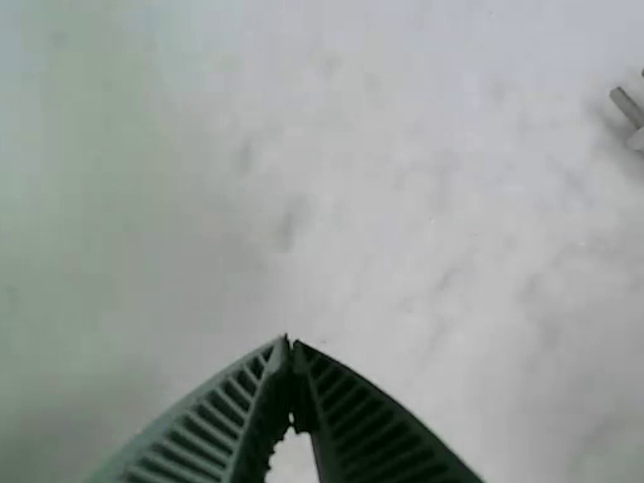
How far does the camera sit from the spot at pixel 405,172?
The scene depth at the spot at pixel 405,172 is 0.161 meters.
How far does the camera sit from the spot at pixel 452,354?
The camera's distance to the spot at pixel 452,354 comes out to 0.155 meters.
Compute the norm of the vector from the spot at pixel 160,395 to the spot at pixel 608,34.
A straight line from the spot at pixel 160,395 to the spot at pixel 608,34 would be 0.161 meters long.
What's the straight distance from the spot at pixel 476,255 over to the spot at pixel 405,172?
Straight-line distance, the spot at pixel 476,255 to the spot at pixel 405,172: 0.030 meters.
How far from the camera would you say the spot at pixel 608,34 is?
From the lens, the spot at pixel 608,34 is about 0.166 meters away.
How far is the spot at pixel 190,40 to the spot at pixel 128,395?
The Euclidean distance from the spot at pixel 190,40 to the spot at pixel 128,395 measures 0.101 meters.
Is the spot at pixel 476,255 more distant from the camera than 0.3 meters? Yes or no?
No
